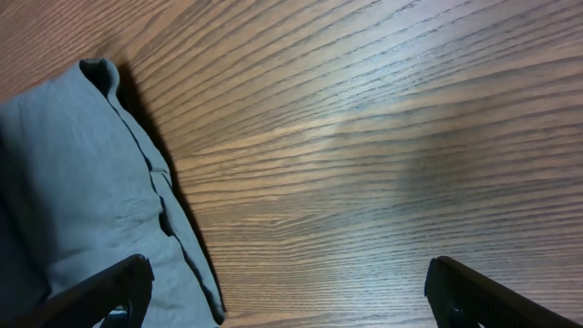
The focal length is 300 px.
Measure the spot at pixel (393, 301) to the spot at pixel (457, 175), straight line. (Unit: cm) 11.0
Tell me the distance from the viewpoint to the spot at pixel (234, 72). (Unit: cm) 23.3
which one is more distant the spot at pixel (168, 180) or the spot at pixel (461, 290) spot at pixel (168, 180)
